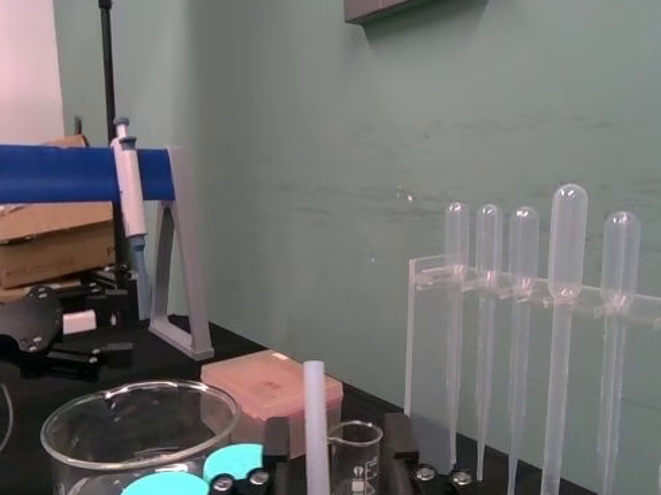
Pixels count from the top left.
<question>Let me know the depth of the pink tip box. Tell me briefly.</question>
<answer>Estimated at 43.8 cm.</answer>
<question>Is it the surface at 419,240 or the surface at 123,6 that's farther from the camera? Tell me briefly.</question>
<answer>The surface at 123,6, I'd say.</answer>
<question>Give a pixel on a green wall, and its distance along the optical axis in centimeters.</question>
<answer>315,162, 102.1 cm</answer>
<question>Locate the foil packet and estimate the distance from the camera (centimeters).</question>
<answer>The camera can't see the foil packet from here.</answer>
